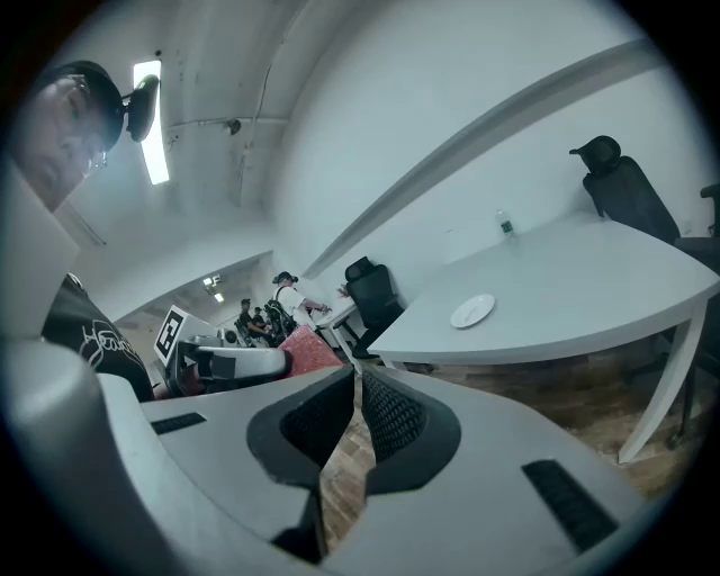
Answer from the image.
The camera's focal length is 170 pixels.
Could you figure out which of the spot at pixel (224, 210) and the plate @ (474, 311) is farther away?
spot at pixel (224, 210)

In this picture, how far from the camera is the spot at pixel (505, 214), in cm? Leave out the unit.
81.4

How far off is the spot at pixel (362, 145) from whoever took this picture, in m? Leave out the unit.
1.104

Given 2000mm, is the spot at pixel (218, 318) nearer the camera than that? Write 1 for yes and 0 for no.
0

